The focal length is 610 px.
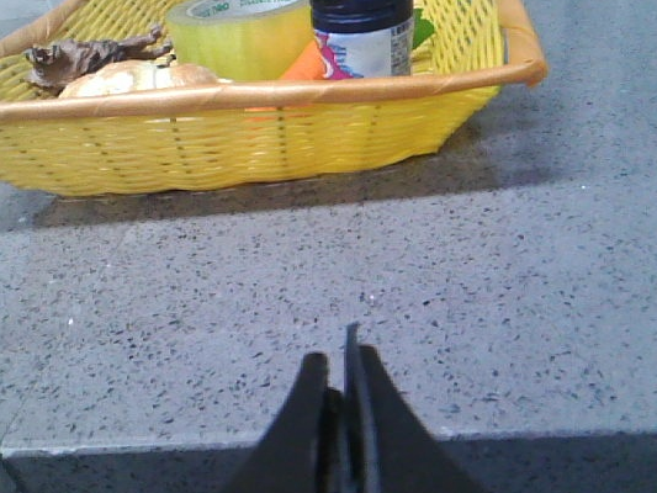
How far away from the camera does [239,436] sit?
0.19 metres

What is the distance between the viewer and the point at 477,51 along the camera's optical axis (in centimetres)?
30.1

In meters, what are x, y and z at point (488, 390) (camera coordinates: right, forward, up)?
(0.049, 0.188, -0.044)

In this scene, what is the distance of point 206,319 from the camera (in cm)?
22.9

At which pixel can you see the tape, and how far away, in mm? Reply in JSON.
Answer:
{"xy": [238, 26], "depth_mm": 355}

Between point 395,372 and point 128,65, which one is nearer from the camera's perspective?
point 395,372

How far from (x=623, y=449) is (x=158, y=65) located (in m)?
0.26

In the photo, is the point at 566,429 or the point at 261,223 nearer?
the point at 566,429

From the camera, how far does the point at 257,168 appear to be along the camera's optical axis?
28.7cm

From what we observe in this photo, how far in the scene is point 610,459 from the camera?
0.580ft

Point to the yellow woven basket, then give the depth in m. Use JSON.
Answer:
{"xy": [249, 139], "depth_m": 0.266}

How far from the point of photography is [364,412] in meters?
0.09

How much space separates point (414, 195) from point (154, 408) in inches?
5.89

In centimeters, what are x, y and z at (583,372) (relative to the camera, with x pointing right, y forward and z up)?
(7.8, 18.9, -3.9)

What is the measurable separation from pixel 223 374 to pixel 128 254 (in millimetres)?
94

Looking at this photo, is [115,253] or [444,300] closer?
[444,300]

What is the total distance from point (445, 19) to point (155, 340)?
288mm

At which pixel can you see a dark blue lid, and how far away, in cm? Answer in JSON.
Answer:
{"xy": [361, 17], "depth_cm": 26.6}

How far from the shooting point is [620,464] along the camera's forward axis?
17.8 cm

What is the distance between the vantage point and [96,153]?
273 millimetres
